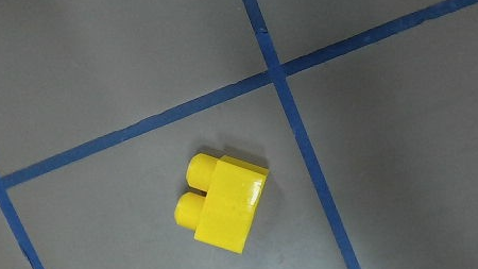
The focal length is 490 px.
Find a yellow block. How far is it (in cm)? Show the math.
Pixel: (224, 203)
Edges: (204, 243), (232, 158)
Apparent size = √((232 − 204)² + (243 − 158)²) = 89 px
Physical size ≈ 6.6 cm
Depth = focal length × physical size ÷ apparent size = 490 × 6.6 ÷ 89 = 36.3 cm
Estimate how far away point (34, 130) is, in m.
0.386
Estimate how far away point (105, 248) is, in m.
0.401
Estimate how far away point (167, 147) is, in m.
0.388
